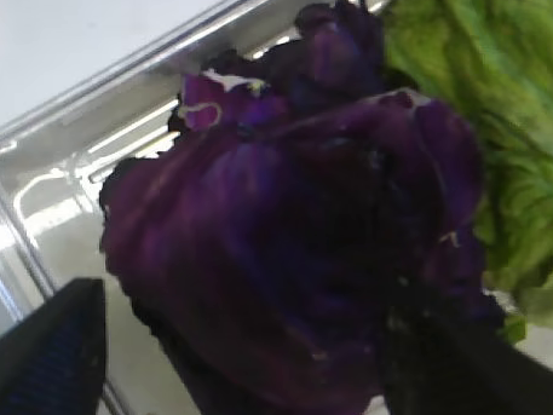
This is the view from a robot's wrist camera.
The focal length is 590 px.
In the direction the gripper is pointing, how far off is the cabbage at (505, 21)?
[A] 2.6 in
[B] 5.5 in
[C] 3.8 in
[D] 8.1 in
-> [A] 2.6 in
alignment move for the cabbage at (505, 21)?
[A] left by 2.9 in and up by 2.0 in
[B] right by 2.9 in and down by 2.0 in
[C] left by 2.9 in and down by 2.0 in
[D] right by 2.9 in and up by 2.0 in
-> [D] right by 2.9 in and up by 2.0 in
